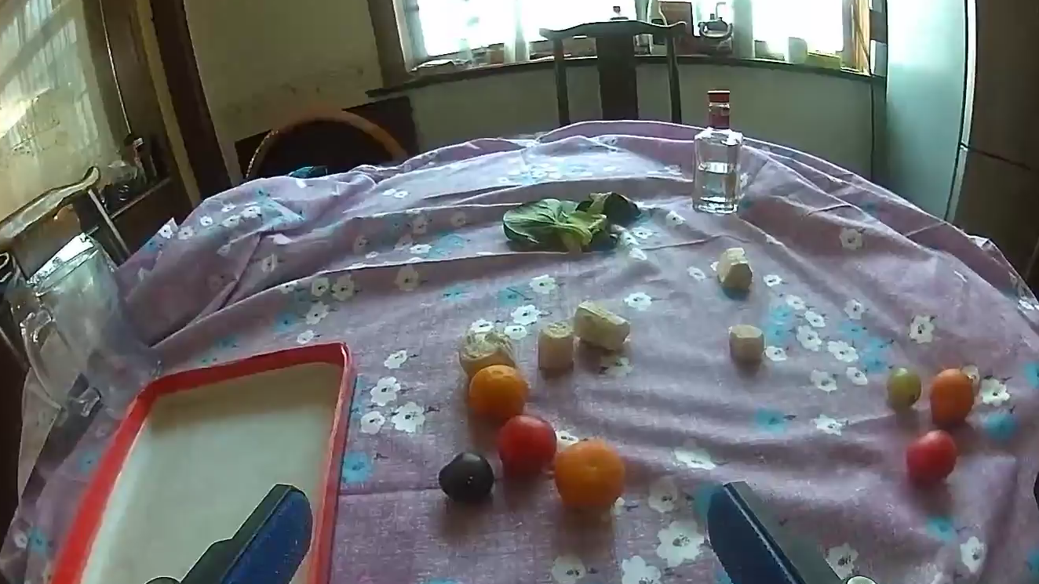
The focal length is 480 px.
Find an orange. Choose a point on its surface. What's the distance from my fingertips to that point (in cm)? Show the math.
Where the fingertips would meet: at (509, 474), depth ~ 13.1 cm
Orange: at (588, 468), depth ~ 22.7 cm
Forward = object depth - fingertip depth = 22.7 - 13.1 = 9.6 cm
Right of the fingertips ~ 3.8 cm
Down from the fingertips ~ 2.3 cm
Straight-line distance = sqrt(forward**2 + right**2 + down**2) = sqrt(9.6**2 + 3.8**2 + 2.3**2) = 10.6 cm
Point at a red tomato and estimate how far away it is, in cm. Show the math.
Location: (526, 440)
Edges: (526, 415), (526, 476)
Size in pixels = 476 - 415 = 61 px
True size ~ 3.3 cm
Distance from the camera = focal length * true size / size in pixels = 480 * 3.3 / 61 = 26.0 cm
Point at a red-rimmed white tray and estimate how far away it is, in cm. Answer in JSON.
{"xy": [199, 447], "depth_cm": 30.4}
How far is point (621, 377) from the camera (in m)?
0.31
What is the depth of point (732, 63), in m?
1.31
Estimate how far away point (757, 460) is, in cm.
24.2
